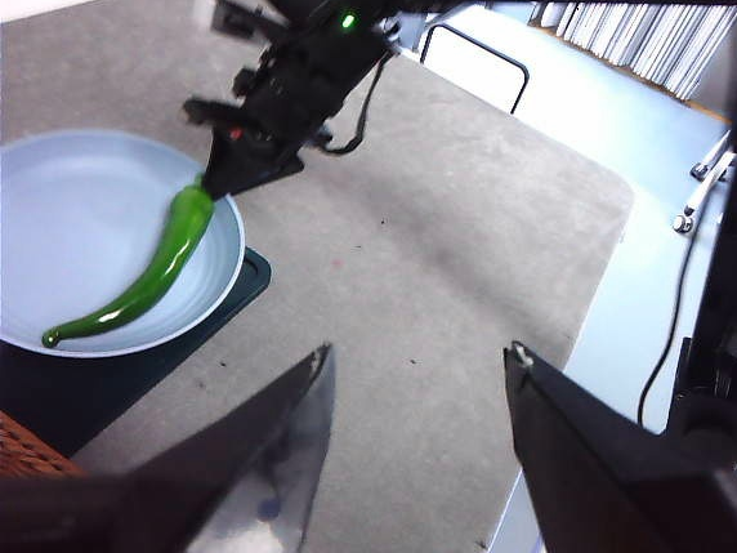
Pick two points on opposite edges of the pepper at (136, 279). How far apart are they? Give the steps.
Physical size ≈ 14.2 cm
Endpoints: (82, 337), (212, 200)
Size in pixels = √((212 - 82)² + (337 - 200)²) = 189 px
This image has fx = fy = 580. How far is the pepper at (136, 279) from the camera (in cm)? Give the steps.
Depth = focal length · physical size / size in pixels = 580 · 14.2 / 189 = 43.6 cm
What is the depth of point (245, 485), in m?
0.08
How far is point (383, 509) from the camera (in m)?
0.45
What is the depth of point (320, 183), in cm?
68.9
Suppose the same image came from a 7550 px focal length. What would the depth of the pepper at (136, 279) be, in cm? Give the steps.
Depth = focal length · physical size / size in pixels = 7550 · 14.2 / 189 = 567.2 cm
